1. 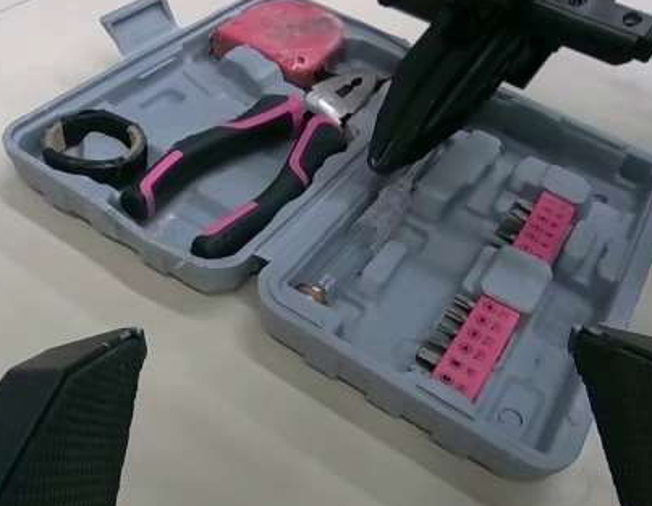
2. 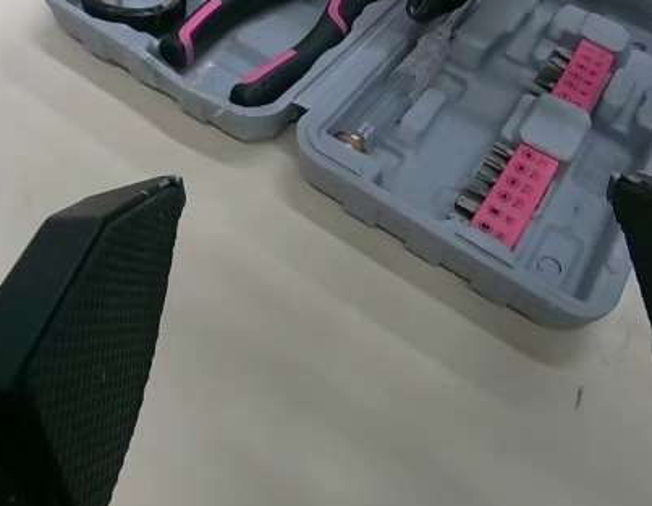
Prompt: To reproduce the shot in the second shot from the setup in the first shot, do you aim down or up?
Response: down

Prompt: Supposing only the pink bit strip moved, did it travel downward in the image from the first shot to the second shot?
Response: no

